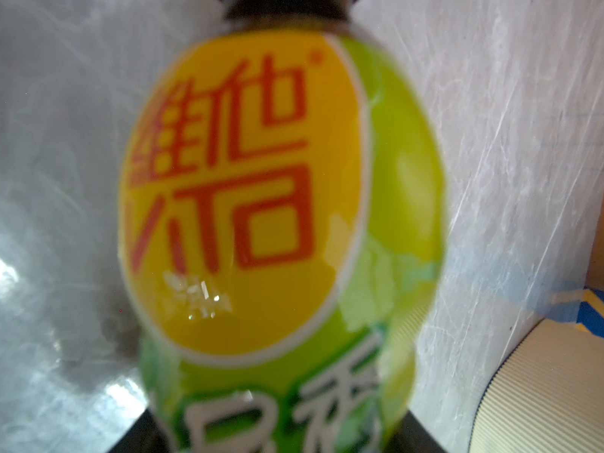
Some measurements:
The point at (546, 210) lies at roughly twenty-eight centimetres from the camera.
The point at (22, 327) lies at roughly six centimetres from the camera.
The point at (82, 217) lies at roughly seven centimetres from the camera.
The point at (187, 370) lies at roughly six centimetres from the camera.
The point at (446, 210) lies at roughly seventeen centimetres from the camera.
The point at (541, 91) lies at roughly twenty-one centimetres from the camera.
The direct distance between the point at (187, 370) and the point at (82, 217) works out to five centimetres.
